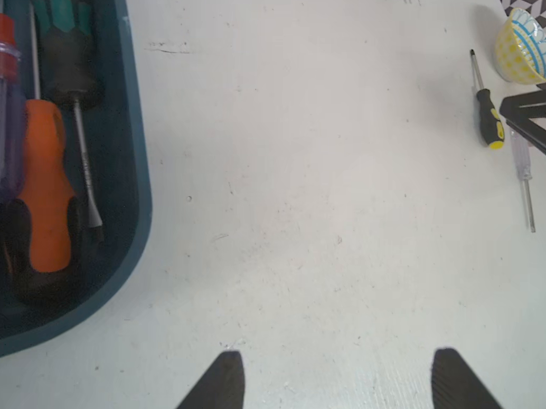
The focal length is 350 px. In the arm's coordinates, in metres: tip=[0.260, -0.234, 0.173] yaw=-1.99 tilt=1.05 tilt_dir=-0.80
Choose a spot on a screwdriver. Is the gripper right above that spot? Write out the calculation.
Screwdriver: at (489, 123)
Where the gripper would land: (174, 347)
Error right in the image ≈ 0.350 m
Error up in the image ≈ 0.246 m
Image right, in the arm's axes = (cos(yaw), sin(yaw)) = (cos(-1.99), sin(-1.99)) = (-0.407, -0.913)
Image up, in the arm's axes = (-sin(yaw), cos(yaw)) = (0.913, -0.407)
Move = error right × image right + error up × image up = 0.350 × (-0.407, -0.913) + 0.246 × (0.913, -0.407) = (0.082, -0.420) m
Target = tip + move = (0.260, -0.234) + (0.082, -0.420) = (0.342, -0.654) m
Distance to move = √(0.082² + (-0.420)²) = 0.428 m
Lined up (within 0.02 m)? 0.428 ≥ 0.02, so no
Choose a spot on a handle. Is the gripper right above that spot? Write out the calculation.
Handle: at (42, 221)
Where the gripper would land: (174, 347)
Error right in the image ≈ -0.080 m
Error up in the image ≈ 0.052 m
Image right, in the arm's axes = (cos(yaw), sin(yaw)) = (cos(-1.99), sin(-1.99)) = (-0.407, -0.913)
Image up, in the arm's axes = (-sin(yaw), cos(yaw)) = (0.913, -0.407)
Move = error right × image right + error up × image up = -0.080 × (-0.407, -0.913) + 0.052 × (0.913, -0.407) = (0.080, 0.052) m
Target = tip + move = (0.260, -0.234) + (0.080, 0.052) = (0.340, -0.182) m
Distance to move = √(0.080² + 0.052²) = 0.095 m
Lined up (within 0.02 m)? 0.095 ≥ 0.02, so no
